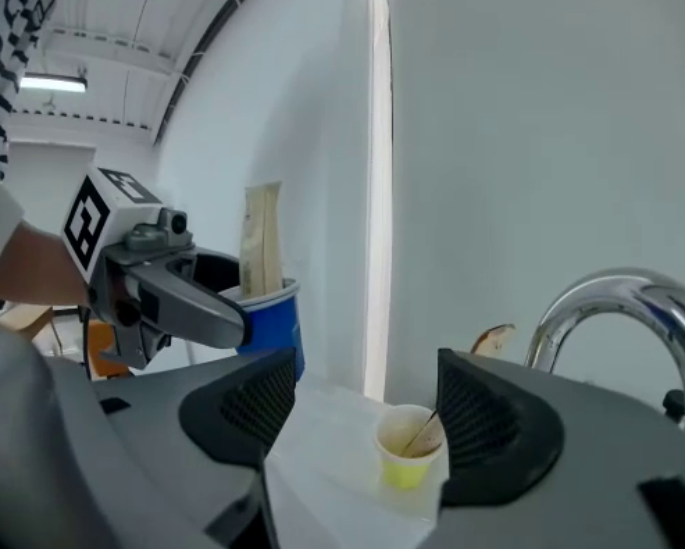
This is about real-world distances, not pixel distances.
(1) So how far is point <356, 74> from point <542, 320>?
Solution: 572 millimetres
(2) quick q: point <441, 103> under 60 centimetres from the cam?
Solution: Yes
